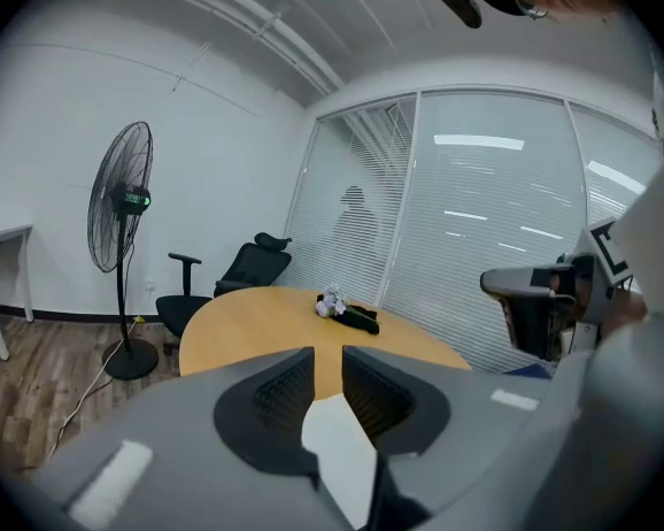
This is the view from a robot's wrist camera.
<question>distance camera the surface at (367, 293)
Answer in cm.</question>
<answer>Roughly 112.6 cm.</answer>
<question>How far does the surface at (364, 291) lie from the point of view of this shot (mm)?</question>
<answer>About 1137 mm.</answer>
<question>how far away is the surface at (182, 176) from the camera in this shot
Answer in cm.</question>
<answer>It's roughly 100.2 cm from the lens.</answer>
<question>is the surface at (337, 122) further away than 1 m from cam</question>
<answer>yes</answer>
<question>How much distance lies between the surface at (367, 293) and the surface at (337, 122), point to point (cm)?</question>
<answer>Estimated: 166.1 cm.</answer>
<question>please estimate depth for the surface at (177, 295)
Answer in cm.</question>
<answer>The depth is 92.6 cm.</answer>
